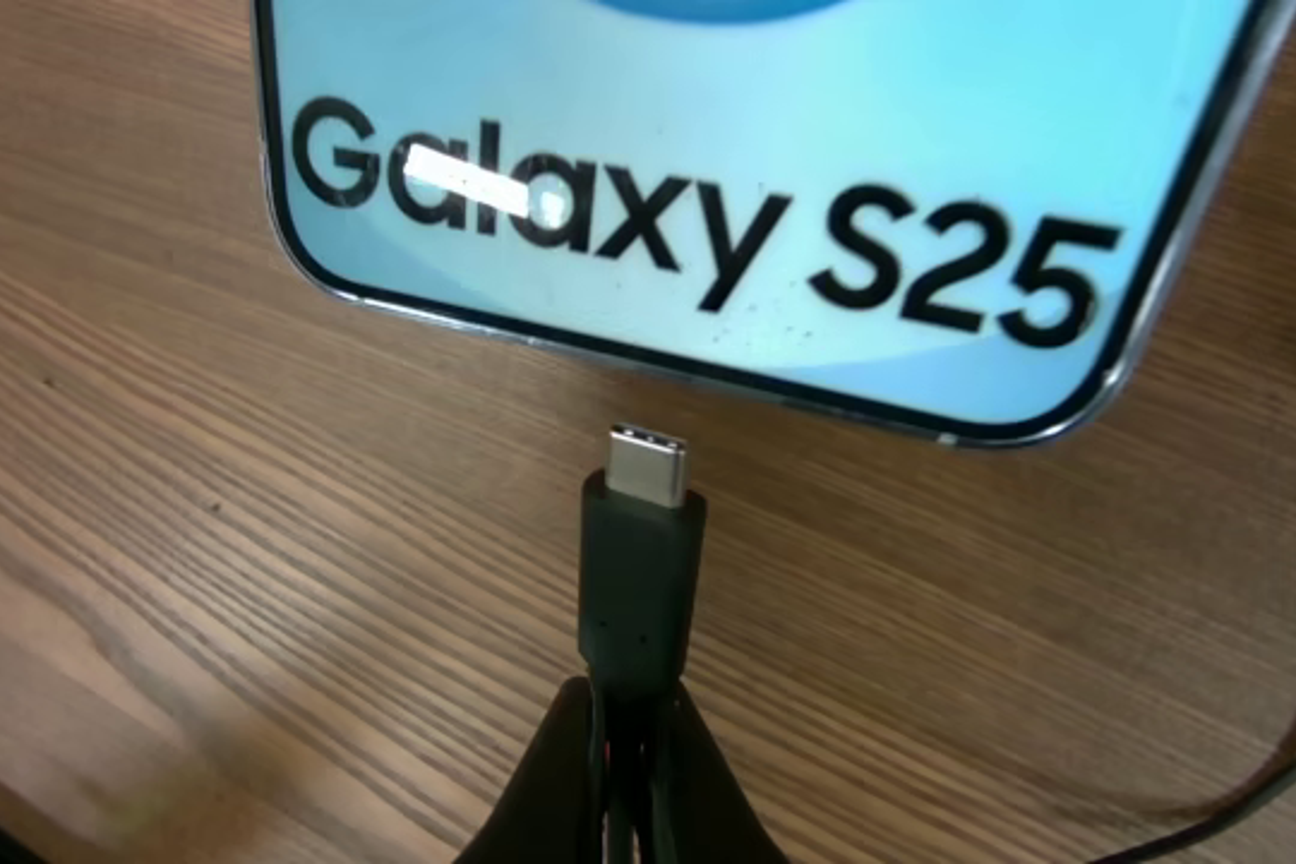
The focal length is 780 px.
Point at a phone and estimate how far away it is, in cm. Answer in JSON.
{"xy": [838, 205], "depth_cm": 5.3}
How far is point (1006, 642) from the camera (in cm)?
23.4
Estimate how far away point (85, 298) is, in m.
0.328
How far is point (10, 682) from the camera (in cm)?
33.7
